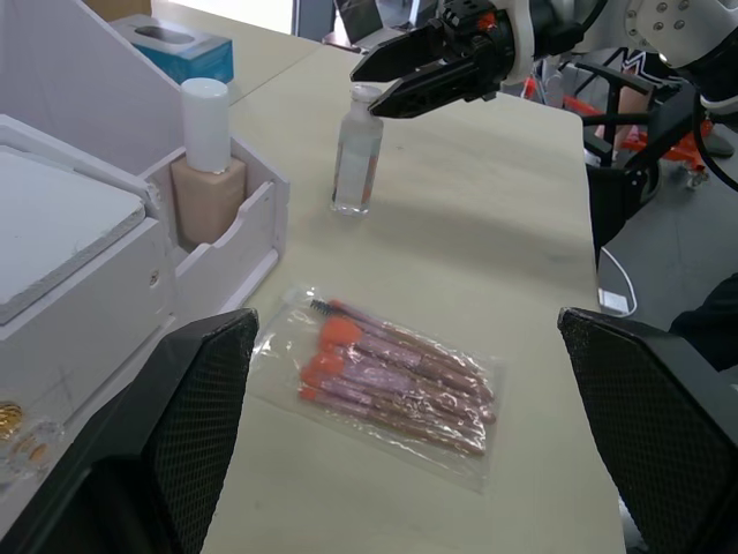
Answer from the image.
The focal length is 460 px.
Compute the depth of the point at (253, 204) in camera coordinates.
Answer: 261 millimeters
Compute the depth of the point at (324, 279) in camera coordinates.
Answer: 315 millimeters
Compute the depth of the point at (190, 189) in camera coordinates.
Answer: 253 millimeters
